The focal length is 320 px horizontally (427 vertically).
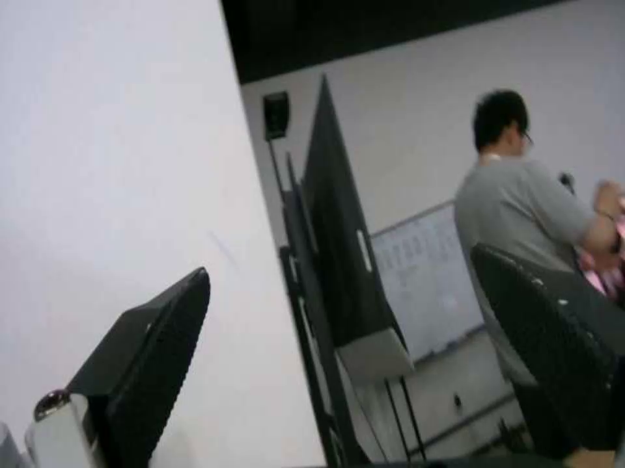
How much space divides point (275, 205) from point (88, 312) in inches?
92.24

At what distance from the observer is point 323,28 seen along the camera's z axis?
334.9 centimetres

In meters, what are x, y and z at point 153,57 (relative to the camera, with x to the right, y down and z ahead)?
(-0.457, -0.388, 0.905)

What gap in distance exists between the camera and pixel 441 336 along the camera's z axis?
271.6 centimetres

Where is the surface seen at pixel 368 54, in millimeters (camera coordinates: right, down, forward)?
(608, -1464, 3379)

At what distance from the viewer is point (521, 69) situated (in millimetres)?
3472

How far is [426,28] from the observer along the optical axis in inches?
136.66

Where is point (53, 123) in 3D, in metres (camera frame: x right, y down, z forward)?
(-0.686, -0.225, 0.827)

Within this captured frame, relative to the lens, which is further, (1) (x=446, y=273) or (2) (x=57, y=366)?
(1) (x=446, y=273)

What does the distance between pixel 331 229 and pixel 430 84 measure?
9.734ft

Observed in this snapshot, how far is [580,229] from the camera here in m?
1.01

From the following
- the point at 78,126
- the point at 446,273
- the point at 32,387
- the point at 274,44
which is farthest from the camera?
the point at 274,44

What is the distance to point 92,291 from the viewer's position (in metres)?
0.75

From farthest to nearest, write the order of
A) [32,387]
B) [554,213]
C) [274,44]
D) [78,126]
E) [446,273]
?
[274,44] → [446,273] → [554,213] → [78,126] → [32,387]

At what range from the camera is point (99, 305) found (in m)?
0.75

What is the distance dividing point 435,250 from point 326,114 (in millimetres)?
2263

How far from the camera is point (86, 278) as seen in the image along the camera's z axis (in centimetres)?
75.9

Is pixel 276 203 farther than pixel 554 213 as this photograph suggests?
Yes

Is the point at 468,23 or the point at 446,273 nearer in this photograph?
the point at 446,273

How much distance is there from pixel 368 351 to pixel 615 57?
4.12m

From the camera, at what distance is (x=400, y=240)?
2.82m

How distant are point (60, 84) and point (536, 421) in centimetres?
173.6

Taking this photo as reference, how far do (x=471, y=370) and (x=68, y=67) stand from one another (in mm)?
3255
